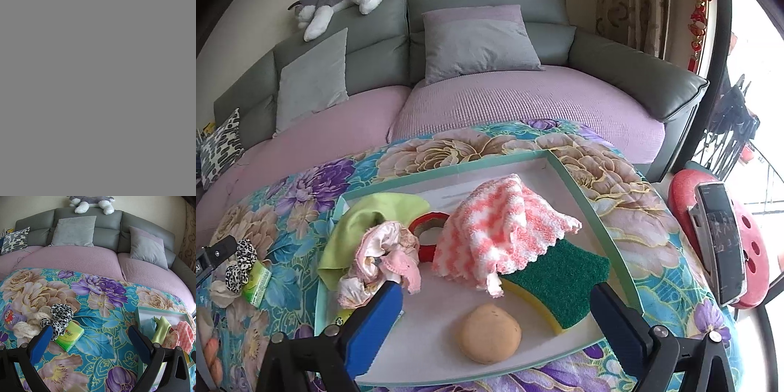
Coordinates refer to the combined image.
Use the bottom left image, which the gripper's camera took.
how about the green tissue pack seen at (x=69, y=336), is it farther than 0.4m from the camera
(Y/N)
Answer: N.
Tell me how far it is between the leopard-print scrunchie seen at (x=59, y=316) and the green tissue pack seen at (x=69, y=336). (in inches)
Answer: 1.9in.
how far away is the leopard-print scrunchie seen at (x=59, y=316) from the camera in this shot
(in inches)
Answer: 7.3in.
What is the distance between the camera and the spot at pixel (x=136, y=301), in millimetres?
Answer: 320mm.
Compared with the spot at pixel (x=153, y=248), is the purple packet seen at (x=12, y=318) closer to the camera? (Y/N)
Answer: Y.
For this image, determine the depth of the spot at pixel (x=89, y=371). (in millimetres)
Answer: 144mm.
